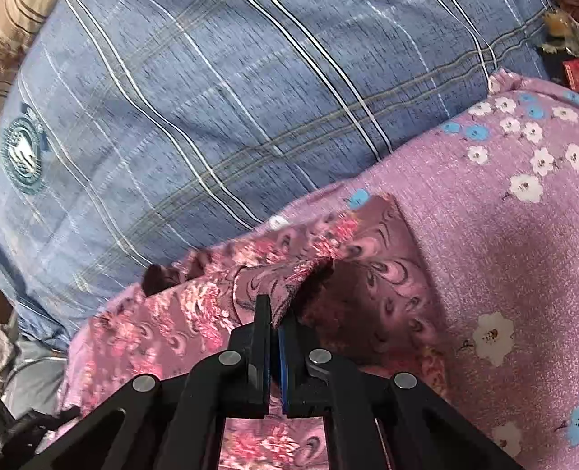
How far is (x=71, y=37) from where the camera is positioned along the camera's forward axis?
0.18 m

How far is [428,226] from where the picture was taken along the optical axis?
0.16m

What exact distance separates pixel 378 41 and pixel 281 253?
20.1 cm

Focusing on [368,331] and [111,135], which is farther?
[111,135]

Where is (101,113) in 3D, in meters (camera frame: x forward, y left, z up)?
(0.232, 0.205, 0.134)

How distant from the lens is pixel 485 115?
0.556 feet

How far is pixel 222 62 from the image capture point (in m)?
0.20

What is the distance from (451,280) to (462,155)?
9.6 centimetres

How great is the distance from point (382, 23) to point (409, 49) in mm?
32

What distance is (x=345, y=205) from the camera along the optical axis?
8.69 inches

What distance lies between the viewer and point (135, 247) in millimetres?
311

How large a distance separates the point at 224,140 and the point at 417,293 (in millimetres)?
205

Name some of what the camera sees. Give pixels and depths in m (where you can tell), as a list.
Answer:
- blue plaid pillow (264, 79): 0.211 m
- purple sheet (534, 282)

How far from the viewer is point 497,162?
5.62 inches

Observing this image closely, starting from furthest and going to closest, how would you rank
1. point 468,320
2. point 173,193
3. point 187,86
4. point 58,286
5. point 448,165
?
point 58,286
point 173,193
point 187,86
point 448,165
point 468,320

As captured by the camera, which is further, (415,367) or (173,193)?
(173,193)

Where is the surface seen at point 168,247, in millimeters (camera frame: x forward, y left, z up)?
(305, 142, -16)

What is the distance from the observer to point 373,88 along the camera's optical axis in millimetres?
207
